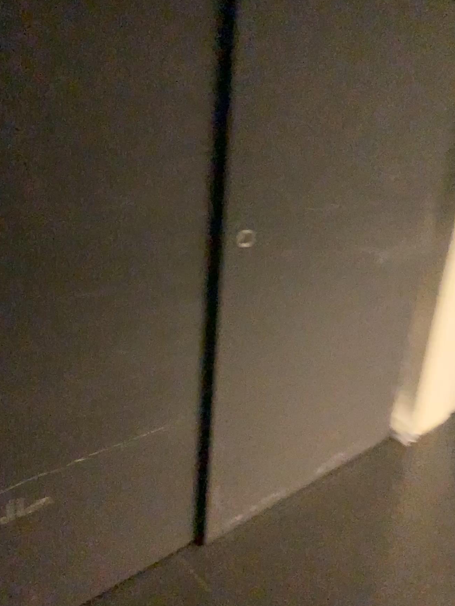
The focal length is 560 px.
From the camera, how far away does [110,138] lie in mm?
1208

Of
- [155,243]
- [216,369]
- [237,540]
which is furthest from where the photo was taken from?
[237,540]

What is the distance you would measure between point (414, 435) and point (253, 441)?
3.25ft

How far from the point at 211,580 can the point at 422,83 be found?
177 cm

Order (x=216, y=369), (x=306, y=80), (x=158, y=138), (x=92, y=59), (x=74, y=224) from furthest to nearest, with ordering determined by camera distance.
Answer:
(x=216, y=369)
(x=306, y=80)
(x=158, y=138)
(x=74, y=224)
(x=92, y=59)

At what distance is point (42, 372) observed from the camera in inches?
52.0

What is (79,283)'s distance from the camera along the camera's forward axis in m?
1.31

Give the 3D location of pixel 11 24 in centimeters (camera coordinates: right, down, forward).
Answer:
(-40, -51, 102)

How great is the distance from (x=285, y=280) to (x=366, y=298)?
19.9 inches

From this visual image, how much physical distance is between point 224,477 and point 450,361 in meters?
1.33

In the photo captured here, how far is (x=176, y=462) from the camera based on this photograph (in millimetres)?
1760

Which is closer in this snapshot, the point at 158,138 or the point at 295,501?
the point at 158,138

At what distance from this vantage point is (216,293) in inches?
61.9

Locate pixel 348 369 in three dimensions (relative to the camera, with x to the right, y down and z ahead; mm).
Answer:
(471, 261, 2197)

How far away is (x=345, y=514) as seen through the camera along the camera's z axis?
205 cm

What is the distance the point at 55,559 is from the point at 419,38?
191cm

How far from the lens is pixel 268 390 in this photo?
189 centimetres

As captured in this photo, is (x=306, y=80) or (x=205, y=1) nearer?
(x=205, y=1)

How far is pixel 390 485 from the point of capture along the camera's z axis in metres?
2.21

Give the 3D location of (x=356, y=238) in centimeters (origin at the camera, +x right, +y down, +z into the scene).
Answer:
(45, -22, 194)

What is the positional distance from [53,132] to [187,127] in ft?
1.16

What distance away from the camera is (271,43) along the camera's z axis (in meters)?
1.40

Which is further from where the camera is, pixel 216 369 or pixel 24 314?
pixel 216 369
